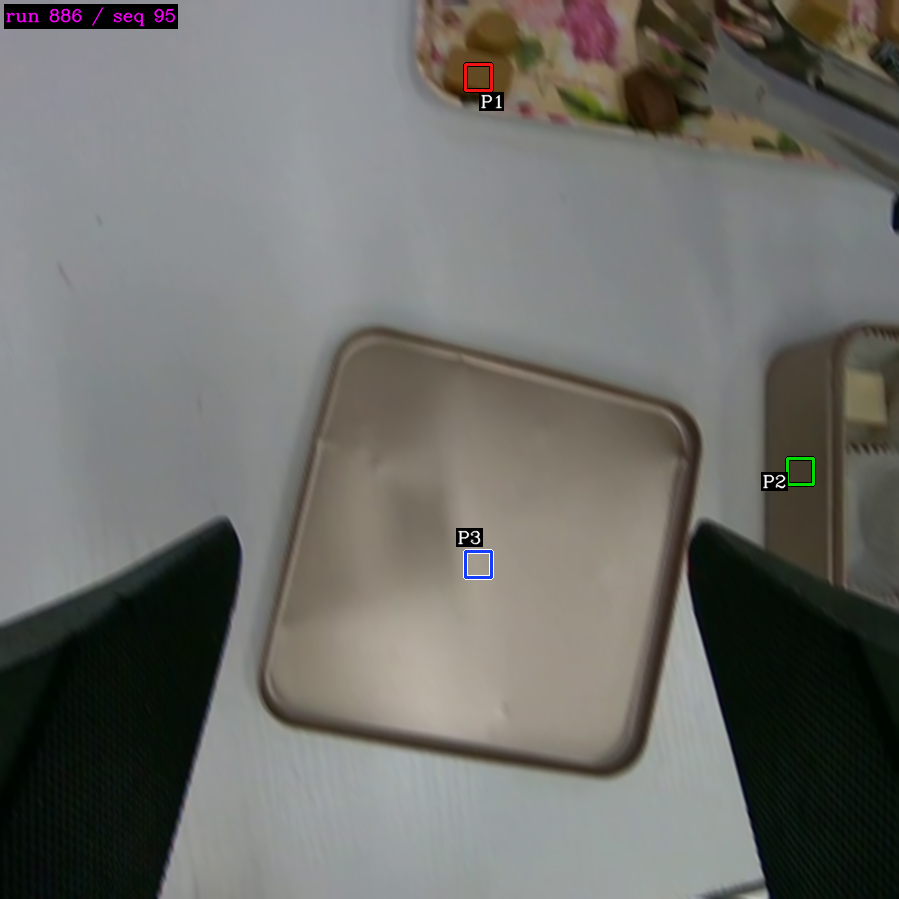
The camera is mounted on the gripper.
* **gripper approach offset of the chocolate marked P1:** 0.28 m
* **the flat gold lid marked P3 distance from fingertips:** 0.21 m
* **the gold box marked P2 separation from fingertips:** 0.26 m
